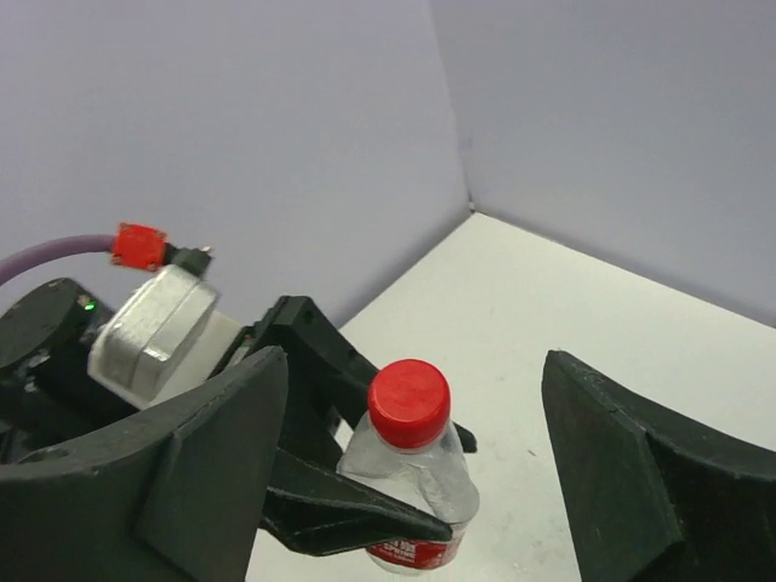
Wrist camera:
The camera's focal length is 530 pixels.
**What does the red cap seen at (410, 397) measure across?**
0.031m.

